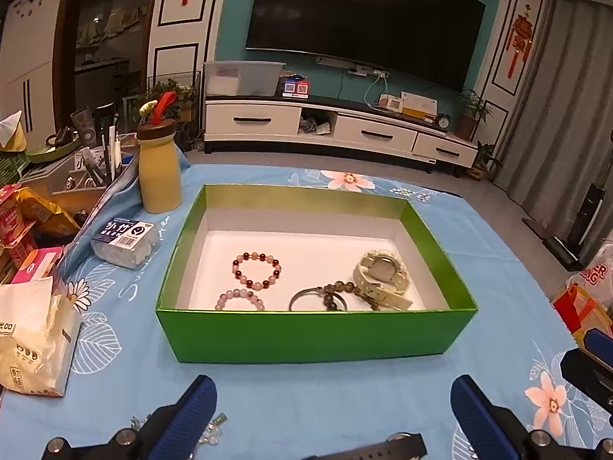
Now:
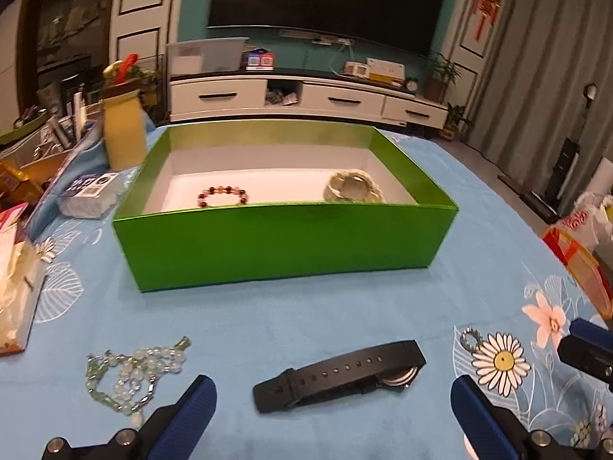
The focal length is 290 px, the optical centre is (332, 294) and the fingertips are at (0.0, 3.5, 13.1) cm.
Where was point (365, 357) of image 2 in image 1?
[376, 451]
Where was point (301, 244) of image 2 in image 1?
[330, 341]
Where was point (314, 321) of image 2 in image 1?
[336, 407]
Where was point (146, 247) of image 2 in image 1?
[188, 334]
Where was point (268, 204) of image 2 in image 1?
[305, 314]
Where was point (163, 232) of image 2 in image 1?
[205, 326]
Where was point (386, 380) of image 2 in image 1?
out of view
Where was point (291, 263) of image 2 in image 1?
[320, 353]
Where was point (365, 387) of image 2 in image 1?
out of view
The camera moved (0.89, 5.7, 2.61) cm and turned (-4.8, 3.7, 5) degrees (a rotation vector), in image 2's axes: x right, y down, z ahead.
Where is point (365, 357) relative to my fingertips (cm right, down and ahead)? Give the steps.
Same point in image 1: (376, 451)
Lens distortion: too large to triangulate
Estimated depth ~ 17.2 cm
Right of the camera = (x - centre x) * depth / focal length = (365 - 332) * 17.2 / 290 = 2.0 cm
Down from the camera = (y - centre y) * depth / focal length = (357 - 294) * 17.2 / 290 = 3.7 cm
From the fingertips = (right, down, depth) - fingertips = (2.0, 3.7, 17.2) - (0.0, 3.5, 13.1) = (2.0, 0.2, 4.1) cm
Between the fingers? no
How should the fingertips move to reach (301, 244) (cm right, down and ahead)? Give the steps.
Same point in image 1: (330, 341)
Lens distortion: small
Corrected for the turn = (330, 341) rotated by (4.8, -3.7, -5) degrees = (314, 317)
Shift in y = 317 - 244 = 73 px
Pixels from centre = 317 - 294 = 23 px
Depth = (focal length * move down - pixels from centre * move ahead) / shift = (290 * 5.7 - 23 * 2.61) / 73 = (1653 - 60.03) / 73 = 1592.97 / 73 = 21.8 cm
Right of the camera = (x - centre x) * depth / focal length = (301 - 332) * 21.8 / 290 = -2.3 cm
Down from the camera = (y - centre y) * depth / focal length = (244 - 294) * 21.8 / 290 = -3.8 cm
From the fingertips = (right, down, depth) - fingertips = (-2.3, -3.8, 21.8) - (0.0, 3.5, 13.1) = (-2.3, -7.3, 8.7) cm
Between the fingers? no
